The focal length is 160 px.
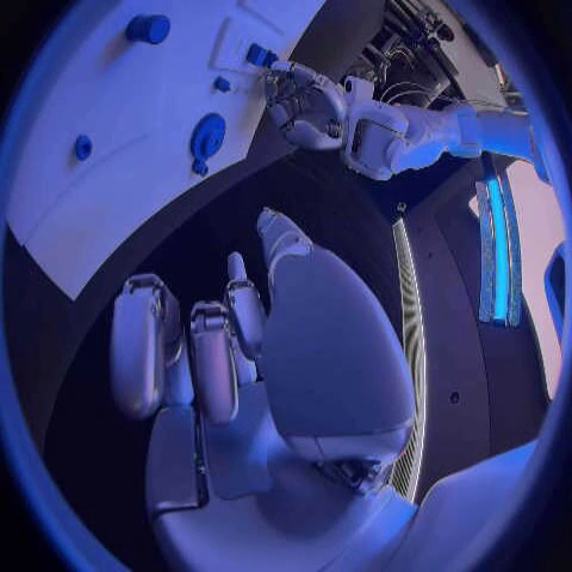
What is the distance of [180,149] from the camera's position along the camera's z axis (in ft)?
0.510

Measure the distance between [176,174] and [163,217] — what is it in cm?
8.4

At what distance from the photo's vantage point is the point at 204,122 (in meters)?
0.153

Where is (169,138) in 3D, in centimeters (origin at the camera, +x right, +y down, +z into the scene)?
(-13.0, -13.6, 12.9)

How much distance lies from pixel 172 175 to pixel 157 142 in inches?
2.26

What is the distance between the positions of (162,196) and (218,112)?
124mm

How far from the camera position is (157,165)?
0.138 meters

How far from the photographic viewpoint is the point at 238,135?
245 mm

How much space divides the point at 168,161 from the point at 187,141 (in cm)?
3.3

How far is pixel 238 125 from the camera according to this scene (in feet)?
0.735

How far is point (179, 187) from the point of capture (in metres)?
0.203

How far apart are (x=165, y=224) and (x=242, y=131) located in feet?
0.658

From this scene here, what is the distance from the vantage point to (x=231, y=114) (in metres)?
0.190

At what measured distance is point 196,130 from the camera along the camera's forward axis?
0.505ft

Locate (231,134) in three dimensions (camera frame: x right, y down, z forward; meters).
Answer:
(-0.087, -0.212, 0.225)

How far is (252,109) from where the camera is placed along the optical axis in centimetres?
21.5

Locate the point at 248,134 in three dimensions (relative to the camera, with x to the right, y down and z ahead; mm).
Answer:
(-68, -248, 269)
